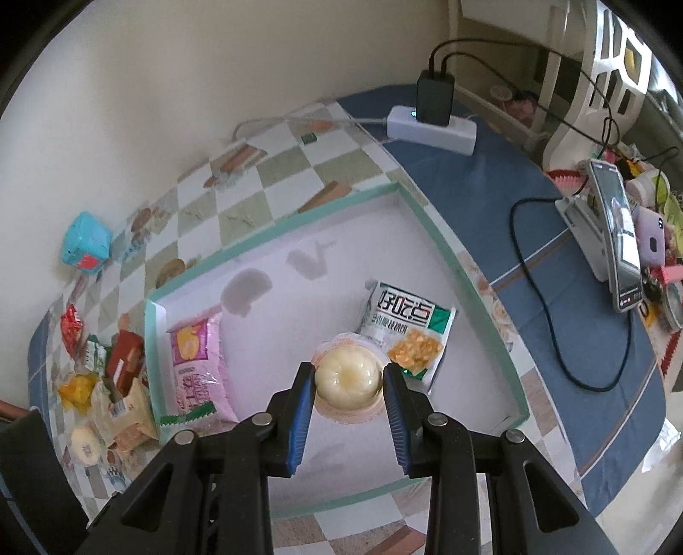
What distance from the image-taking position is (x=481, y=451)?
0.065 meters

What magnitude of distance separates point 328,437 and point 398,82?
21.63 inches

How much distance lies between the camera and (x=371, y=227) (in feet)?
0.788

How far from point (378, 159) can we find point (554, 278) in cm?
23.3

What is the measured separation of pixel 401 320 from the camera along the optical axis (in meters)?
0.179

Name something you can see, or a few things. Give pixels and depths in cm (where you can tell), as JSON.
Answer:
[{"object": "pink roll-cake packet", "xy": [197, 367], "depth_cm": 17.7}, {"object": "charger", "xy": [435, 98], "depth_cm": 21.6}, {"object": "pale round jelly cup", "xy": [348, 378], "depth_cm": 11.4}, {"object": "stand", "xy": [585, 238]}]

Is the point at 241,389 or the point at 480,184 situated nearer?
the point at 241,389

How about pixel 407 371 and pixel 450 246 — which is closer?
pixel 407 371

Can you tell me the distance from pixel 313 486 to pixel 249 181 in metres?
0.342

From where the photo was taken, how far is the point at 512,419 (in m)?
0.155

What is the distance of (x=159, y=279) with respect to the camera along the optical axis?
0.879 ft

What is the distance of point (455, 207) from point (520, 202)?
85 millimetres

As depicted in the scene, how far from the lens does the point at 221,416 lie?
16.8 cm

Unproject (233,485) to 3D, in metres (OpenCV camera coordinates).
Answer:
(-0.028, 0.045, 0.048)

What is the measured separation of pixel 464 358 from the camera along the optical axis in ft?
0.607

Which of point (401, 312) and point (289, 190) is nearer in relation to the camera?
point (401, 312)

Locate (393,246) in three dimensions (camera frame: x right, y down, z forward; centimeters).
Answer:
(4.3, -4.9, 23.0)

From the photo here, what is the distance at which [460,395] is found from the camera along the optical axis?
176 mm
